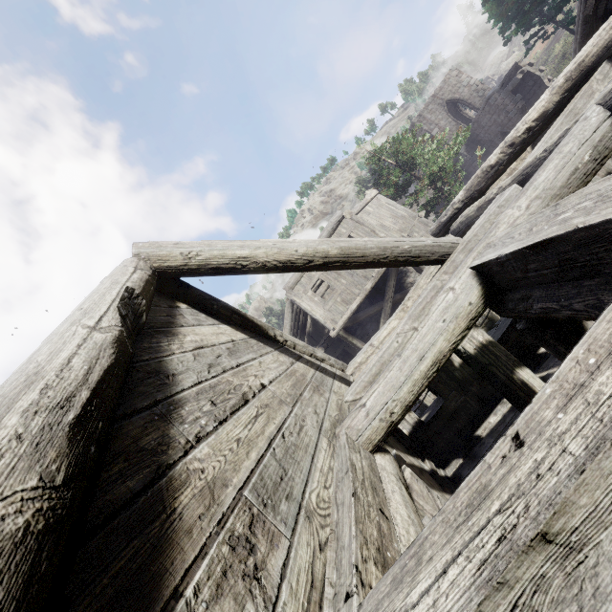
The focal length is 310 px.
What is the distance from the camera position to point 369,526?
70.6 inches

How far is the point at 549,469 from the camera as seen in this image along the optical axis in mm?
882

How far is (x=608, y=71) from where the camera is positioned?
14.9 feet

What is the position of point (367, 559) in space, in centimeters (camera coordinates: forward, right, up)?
(152, 31, -126)

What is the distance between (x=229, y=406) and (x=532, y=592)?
195cm

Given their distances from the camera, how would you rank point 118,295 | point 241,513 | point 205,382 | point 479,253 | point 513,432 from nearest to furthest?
1. point 513,432
2. point 241,513
3. point 118,295
4. point 205,382
5. point 479,253

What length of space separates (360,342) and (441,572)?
44.8ft

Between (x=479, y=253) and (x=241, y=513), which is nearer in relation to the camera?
(x=241, y=513)

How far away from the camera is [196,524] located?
1305 mm

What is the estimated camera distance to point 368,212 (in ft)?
52.4

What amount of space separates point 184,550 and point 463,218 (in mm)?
6964

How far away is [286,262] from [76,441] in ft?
10.6

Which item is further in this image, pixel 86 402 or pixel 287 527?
pixel 287 527

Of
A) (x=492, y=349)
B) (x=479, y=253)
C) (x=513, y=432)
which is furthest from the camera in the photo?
(x=492, y=349)

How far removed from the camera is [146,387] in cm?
191

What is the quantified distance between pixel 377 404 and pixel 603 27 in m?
6.35

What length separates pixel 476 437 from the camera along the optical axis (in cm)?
668

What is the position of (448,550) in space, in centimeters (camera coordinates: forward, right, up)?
(100, 46, -80)

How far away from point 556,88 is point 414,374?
562cm

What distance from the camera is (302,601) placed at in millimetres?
1304

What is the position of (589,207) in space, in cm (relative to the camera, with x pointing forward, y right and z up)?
(179, 166, 57)

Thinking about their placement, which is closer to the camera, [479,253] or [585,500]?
[585,500]

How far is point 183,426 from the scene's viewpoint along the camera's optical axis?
5.95 ft
